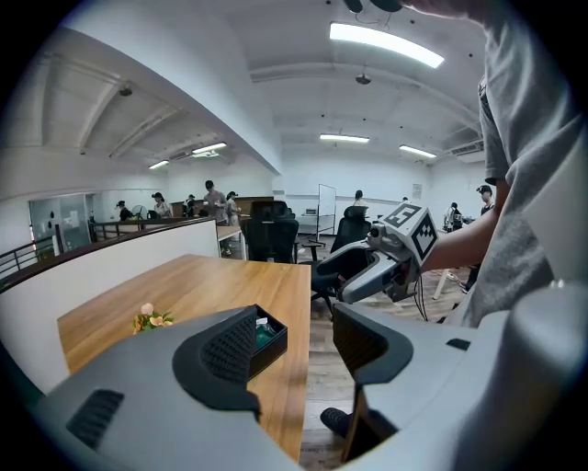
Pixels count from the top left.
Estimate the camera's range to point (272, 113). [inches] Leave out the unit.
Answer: 113.9
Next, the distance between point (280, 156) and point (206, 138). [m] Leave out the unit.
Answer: 2.623
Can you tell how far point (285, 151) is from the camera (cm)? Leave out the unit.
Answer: 438.9
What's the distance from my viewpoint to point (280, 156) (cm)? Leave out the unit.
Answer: 418.8
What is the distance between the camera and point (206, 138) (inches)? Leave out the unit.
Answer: 140.9
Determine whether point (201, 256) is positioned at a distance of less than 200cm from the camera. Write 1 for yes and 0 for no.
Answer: 1
